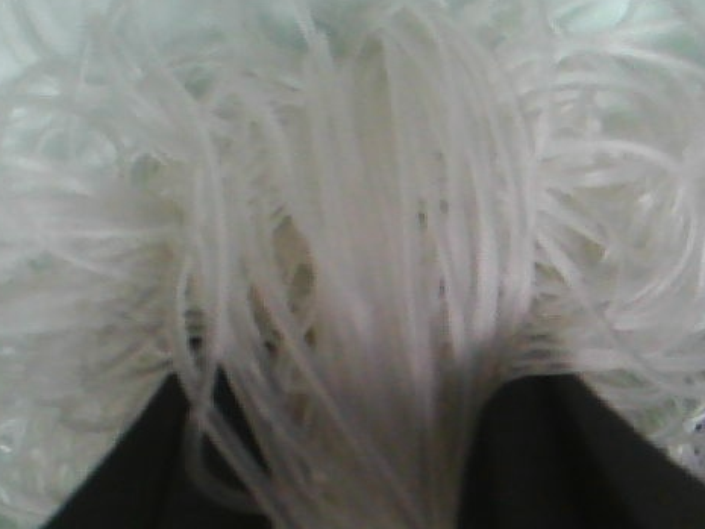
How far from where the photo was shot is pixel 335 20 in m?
0.133

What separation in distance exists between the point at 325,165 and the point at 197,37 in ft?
0.131

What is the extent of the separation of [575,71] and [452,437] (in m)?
0.068

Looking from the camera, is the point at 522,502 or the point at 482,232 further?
the point at 482,232

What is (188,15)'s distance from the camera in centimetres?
13.3

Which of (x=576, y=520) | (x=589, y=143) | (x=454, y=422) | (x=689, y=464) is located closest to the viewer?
(x=576, y=520)

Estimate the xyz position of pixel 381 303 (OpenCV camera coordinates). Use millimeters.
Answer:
(4, 6, 107)

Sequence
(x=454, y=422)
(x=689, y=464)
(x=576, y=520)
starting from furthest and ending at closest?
(x=689, y=464)
(x=454, y=422)
(x=576, y=520)

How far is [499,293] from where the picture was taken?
11.0cm

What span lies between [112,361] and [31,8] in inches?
2.57

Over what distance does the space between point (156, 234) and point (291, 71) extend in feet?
0.116

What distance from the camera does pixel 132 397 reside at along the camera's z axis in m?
0.125

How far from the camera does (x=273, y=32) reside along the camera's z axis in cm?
13.4

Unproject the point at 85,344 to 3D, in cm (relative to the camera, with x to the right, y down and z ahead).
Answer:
(-4.4, 1.3, 12.6)

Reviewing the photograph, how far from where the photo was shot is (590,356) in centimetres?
12.3

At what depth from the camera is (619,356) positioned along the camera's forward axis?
0.411ft

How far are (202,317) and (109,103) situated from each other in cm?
4.5

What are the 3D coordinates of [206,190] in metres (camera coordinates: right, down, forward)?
(-0.023, -0.012, 0.117)

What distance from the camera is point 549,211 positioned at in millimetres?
122

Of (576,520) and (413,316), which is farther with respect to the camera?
(413,316)

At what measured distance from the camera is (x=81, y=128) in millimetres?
130

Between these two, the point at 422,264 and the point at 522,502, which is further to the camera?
the point at 422,264

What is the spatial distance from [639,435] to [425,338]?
0.101 ft
